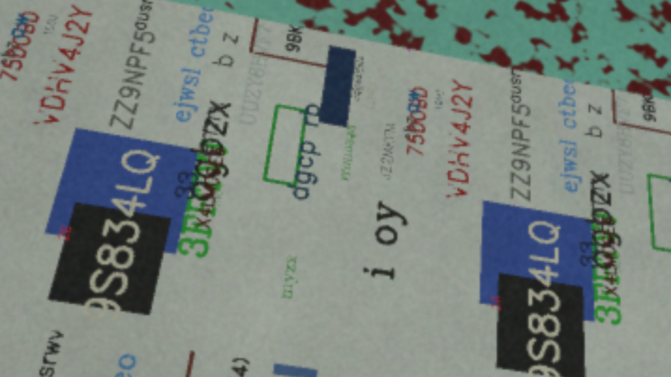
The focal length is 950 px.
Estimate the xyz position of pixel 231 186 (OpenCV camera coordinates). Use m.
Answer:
(-0.028, 0.000, 0.263)

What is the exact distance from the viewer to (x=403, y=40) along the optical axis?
0.300 metres

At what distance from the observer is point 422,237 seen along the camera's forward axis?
0.867 ft

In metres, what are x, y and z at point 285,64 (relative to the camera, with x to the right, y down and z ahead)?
(-0.015, -0.037, 0.287)

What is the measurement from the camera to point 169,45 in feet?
0.932

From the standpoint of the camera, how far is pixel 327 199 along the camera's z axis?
0.266 metres

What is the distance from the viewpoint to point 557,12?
31.7 centimetres

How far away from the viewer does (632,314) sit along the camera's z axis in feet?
0.859

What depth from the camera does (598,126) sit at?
0.967ft

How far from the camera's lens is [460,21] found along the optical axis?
30.8 centimetres

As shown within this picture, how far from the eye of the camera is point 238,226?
257 mm
